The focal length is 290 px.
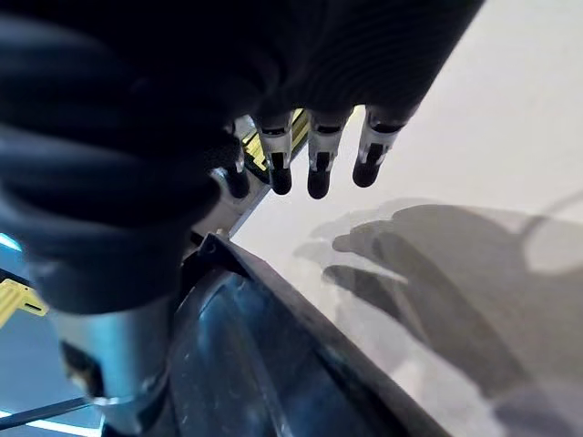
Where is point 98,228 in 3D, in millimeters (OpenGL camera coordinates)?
(-31, 1, -51)

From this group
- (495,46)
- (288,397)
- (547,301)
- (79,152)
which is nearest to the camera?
(79,152)

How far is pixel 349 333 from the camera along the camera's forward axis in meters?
0.138

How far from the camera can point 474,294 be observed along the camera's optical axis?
10.6 centimetres

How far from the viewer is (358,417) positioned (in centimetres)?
9.9

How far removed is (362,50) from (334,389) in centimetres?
11.0

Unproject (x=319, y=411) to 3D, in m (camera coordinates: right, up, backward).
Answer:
(0.017, -0.069, -0.111)

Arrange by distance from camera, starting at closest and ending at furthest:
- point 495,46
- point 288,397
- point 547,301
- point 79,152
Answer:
point 79,152, point 547,301, point 288,397, point 495,46

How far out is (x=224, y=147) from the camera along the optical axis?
63 millimetres

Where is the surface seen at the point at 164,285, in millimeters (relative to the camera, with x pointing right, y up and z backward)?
(-26, -12, -67)

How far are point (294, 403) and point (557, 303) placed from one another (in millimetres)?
99

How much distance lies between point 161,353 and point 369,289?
0.103 metres

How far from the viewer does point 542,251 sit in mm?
98

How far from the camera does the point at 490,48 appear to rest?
180 mm

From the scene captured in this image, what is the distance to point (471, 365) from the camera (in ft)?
0.313

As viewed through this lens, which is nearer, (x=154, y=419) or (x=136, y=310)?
(x=136, y=310)

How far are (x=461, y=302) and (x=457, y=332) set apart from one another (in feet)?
0.038

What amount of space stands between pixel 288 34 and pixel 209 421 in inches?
5.69

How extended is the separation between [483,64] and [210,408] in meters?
0.248

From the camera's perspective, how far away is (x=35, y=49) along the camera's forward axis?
0.040 metres

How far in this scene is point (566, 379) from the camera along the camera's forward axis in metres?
0.076

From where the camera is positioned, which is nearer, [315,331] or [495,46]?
[315,331]

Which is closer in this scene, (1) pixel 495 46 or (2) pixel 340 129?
(2) pixel 340 129
